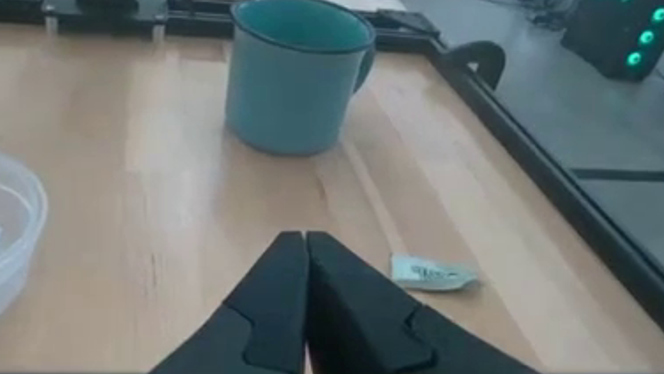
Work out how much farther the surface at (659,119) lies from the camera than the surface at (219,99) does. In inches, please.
Approximately 96.8 inches.
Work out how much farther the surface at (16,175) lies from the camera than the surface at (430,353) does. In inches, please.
Approximately 8.8 inches.
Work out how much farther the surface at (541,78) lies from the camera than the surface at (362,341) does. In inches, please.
Approximately 118.3 inches.
